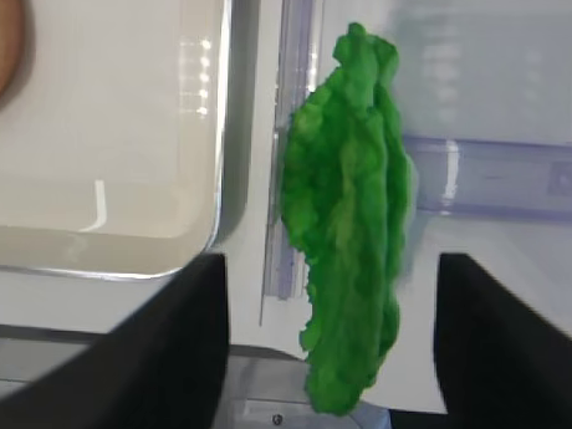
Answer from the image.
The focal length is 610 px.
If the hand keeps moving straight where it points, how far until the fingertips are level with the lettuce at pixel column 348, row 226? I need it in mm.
Around 46 mm to go.
